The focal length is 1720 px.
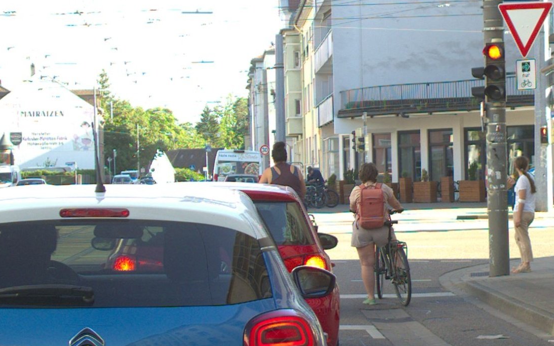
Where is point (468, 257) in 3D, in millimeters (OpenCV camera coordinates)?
(3198, 1403, 28560)

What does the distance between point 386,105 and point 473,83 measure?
386cm

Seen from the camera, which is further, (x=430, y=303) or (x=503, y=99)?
(x=503, y=99)

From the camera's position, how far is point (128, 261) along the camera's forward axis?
5.72 m

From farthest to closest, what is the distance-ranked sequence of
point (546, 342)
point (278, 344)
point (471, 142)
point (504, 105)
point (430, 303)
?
point (471, 142) → point (504, 105) → point (430, 303) → point (546, 342) → point (278, 344)

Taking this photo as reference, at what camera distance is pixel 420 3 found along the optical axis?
243 feet

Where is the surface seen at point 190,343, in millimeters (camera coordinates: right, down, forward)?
(-285, 556, 5655)

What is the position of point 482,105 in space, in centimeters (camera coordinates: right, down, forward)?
(789, -260, 6592)

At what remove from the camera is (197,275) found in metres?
5.87

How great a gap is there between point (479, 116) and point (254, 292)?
213ft

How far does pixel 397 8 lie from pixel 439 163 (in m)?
7.06

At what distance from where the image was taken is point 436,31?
73.9 meters

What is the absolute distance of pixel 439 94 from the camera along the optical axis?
7397 cm

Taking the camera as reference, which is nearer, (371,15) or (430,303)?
(430,303)

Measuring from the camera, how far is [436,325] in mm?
17817

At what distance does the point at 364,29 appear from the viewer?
74.0 metres

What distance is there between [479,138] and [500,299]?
50609 millimetres

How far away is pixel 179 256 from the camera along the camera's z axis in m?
5.76

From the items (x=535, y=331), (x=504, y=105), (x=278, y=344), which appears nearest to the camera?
(x=278, y=344)

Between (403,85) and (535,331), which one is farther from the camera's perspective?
(403,85)

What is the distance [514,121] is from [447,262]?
42155 mm

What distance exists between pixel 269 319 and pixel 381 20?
68.6 meters

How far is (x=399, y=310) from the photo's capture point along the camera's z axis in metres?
19.8
